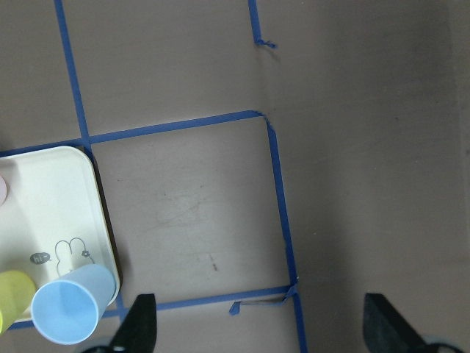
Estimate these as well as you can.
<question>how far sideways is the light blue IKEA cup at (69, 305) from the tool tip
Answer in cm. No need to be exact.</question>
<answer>left: 23 cm</answer>
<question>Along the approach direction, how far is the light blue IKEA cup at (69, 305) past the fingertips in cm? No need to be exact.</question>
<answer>26 cm</answer>
